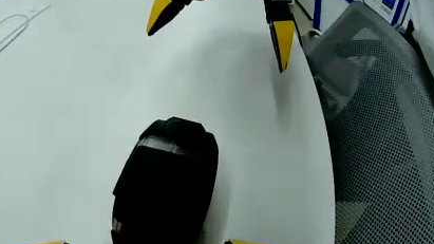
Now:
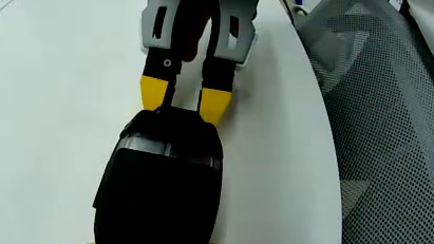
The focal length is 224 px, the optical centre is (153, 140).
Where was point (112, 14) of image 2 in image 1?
[136, 32]
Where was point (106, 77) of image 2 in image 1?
[129, 89]
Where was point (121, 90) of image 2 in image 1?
[142, 101]
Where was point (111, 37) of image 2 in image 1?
[135, 53]
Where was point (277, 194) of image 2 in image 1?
[277, 202]
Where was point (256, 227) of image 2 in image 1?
[255, 230]
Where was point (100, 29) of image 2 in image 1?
[125, 45]
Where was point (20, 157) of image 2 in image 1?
[46, 153]
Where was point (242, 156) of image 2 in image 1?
[247, 166]
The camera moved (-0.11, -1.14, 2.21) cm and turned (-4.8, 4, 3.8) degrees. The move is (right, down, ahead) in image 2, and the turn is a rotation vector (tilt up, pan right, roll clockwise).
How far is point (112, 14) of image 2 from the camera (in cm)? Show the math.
Match in image 1: (136, 32)
Lens distortion: too large to triangulate
Depth: about 29.0 cm
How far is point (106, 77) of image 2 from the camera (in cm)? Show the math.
Match in image 1: (129, 89)
Lens distortion: small
With the camera's turn undone = (129, 89) rotated by (4.8, -4, -3.8) degrees = (108, 70)
Parallax in y = 70 - 77 = -7 px, too small to triangulate
Depth: about 21.9 cm
